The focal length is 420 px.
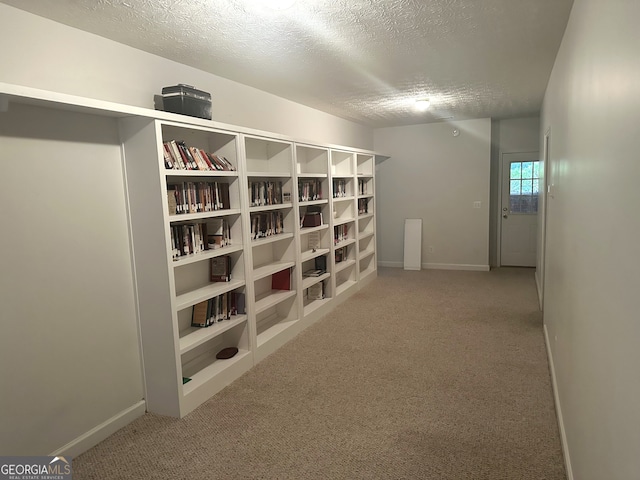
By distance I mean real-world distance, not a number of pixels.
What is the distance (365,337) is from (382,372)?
801 millimetres

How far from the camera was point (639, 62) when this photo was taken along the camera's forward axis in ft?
3.45

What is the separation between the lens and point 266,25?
102 inches

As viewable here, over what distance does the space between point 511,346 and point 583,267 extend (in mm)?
2209

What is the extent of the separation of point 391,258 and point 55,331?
20.1 feet

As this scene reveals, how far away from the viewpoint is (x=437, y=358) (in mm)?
3643

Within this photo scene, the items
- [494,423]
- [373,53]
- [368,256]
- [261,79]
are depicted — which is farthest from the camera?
[368,256]

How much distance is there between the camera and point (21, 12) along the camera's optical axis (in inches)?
88.7

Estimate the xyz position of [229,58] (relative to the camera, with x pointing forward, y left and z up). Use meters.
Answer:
(3.21, 0.69, 1.39)

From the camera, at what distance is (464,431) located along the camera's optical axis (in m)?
2.56

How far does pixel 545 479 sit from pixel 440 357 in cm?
155

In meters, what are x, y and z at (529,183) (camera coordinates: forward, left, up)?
(7.10, -3.56, 0.96)

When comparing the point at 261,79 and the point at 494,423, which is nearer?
the point at 494,423

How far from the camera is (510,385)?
312 cm

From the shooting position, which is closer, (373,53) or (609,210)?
(609,210)

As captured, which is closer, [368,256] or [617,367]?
[617,367]

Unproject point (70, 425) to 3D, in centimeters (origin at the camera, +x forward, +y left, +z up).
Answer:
(247, 147, -109)

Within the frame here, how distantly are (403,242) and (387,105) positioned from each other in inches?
116

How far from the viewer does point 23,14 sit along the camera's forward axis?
2.26 meters

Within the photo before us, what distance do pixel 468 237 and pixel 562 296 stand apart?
4.67 m

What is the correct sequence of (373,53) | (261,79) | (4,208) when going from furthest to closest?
(261,79), (373,53), (4,208)

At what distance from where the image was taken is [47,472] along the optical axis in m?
2.27

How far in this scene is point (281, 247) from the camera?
4.39 m
